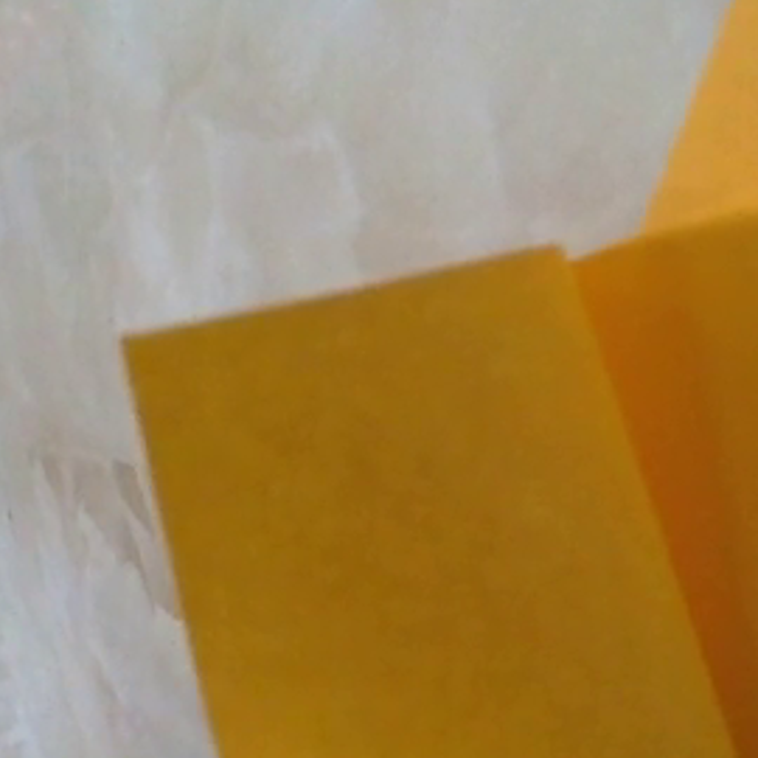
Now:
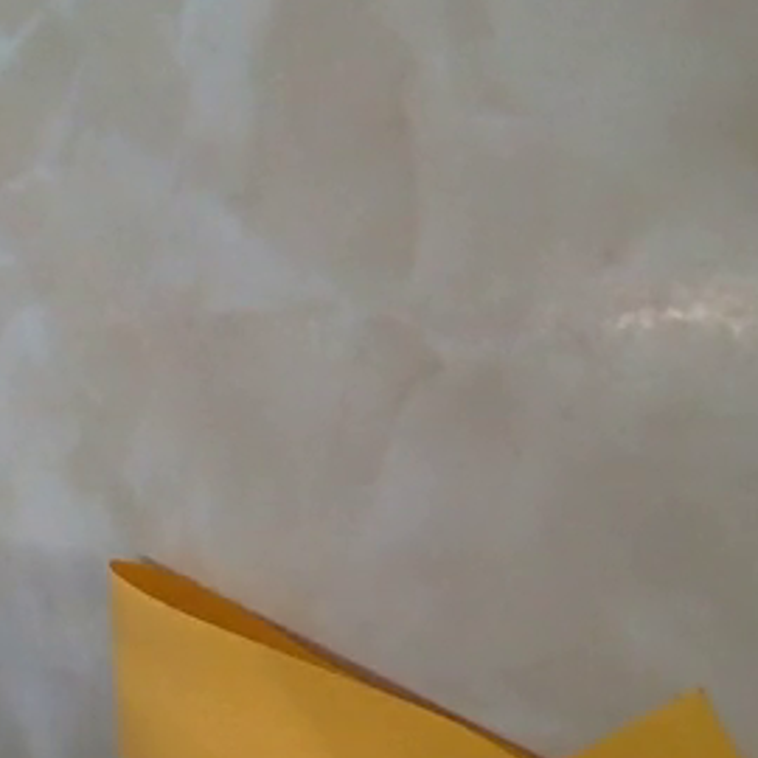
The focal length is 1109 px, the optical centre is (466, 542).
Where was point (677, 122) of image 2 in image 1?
out of view
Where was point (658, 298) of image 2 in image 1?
out of view
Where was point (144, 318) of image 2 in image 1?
hidden
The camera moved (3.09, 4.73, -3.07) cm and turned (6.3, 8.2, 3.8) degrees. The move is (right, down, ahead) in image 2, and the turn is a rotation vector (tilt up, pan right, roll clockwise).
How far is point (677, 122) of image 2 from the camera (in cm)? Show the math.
In image 1: out of view, so can't triangulate
Estimated depth: about 6.7 cm
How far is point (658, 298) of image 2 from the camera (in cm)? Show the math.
In image 1: out of view, so can't triangulate
Estimated depth: about 7.0 cm
